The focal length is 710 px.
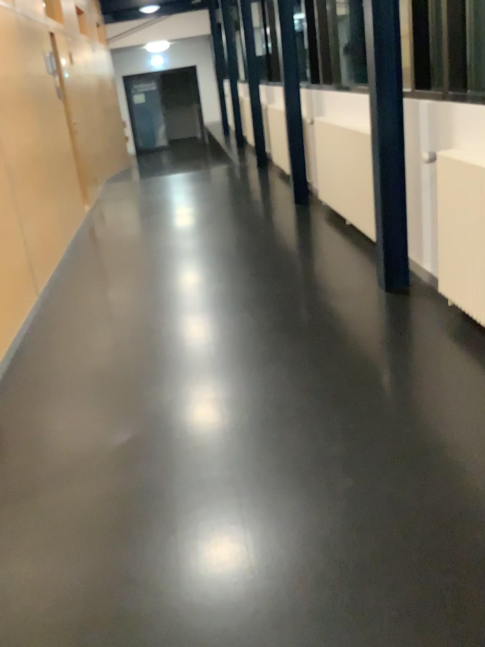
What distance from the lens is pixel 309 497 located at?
7.97ft

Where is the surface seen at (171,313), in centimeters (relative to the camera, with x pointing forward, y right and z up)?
(447, -44, 6)

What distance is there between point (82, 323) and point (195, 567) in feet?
8.68

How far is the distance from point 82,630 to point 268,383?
5.33 feet

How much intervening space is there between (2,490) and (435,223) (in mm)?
2342

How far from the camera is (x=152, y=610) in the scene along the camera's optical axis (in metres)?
1.98

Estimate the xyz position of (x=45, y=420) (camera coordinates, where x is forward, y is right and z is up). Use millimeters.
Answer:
(3262, -912, -447)

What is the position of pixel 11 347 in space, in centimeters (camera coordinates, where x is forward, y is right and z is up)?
(424, -138, -14)

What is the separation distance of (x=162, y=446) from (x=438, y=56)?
2.47 meters

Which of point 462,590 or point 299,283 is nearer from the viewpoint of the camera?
point 462,590

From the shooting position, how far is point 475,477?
242 centimetres

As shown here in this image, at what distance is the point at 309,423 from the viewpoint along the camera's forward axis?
2931 mm

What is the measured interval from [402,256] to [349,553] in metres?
2.54

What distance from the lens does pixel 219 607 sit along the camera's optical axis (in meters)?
1.97

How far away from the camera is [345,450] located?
106 inches

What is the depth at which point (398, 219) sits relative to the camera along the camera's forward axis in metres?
4.26

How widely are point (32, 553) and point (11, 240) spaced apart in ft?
8.95

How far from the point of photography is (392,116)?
412cm

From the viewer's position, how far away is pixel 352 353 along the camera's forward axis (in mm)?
3567
